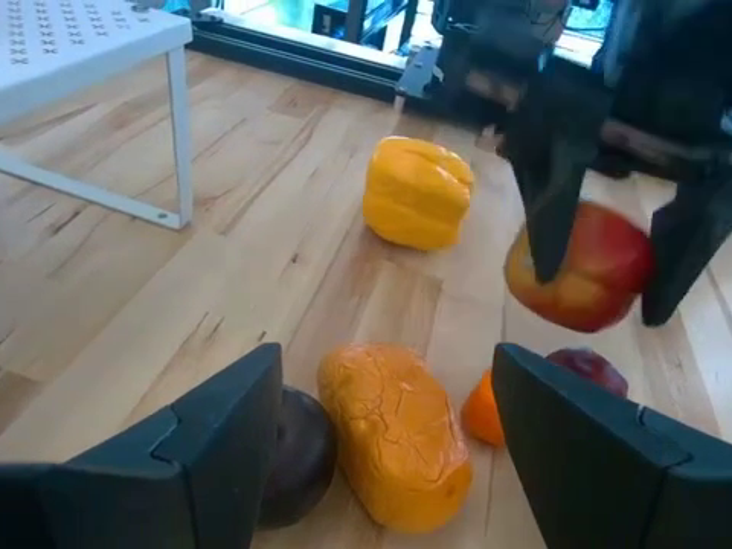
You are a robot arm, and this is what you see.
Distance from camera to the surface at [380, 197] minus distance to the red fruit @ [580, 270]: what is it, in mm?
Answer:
153
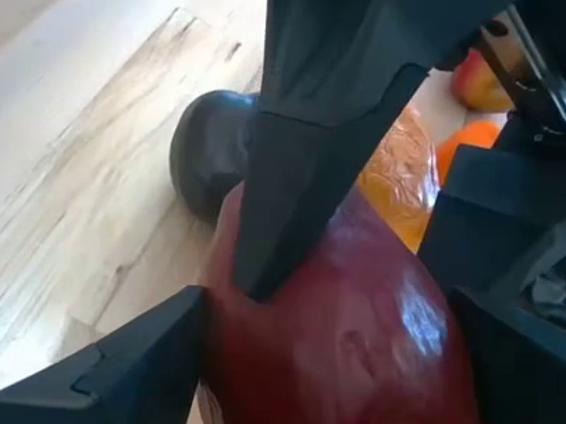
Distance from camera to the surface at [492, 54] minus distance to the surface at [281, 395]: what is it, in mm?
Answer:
33
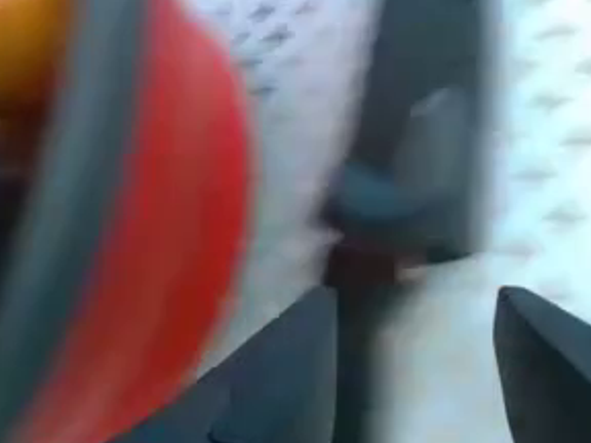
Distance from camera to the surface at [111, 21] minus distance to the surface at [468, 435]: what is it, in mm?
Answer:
-29
